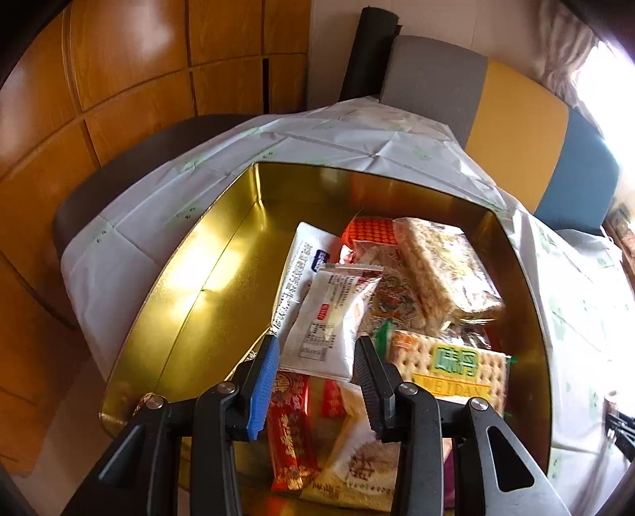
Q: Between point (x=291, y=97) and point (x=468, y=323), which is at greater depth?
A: Point (x=291, y=97)
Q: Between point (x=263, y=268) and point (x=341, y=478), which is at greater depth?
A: Point (x=263, y=268)
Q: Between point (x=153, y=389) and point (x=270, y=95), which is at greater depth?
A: Point (x=270, y=95)
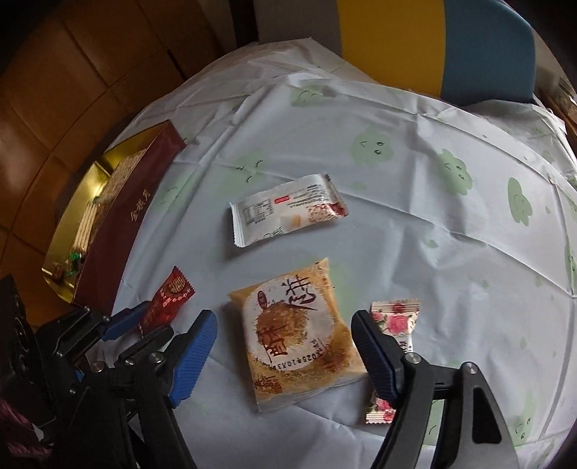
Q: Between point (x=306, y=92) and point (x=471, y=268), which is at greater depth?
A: Point (x=306, y=92)
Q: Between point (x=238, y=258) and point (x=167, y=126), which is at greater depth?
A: Point (x=167, y=126)
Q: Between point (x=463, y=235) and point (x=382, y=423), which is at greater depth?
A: Point (x=463, y=235)
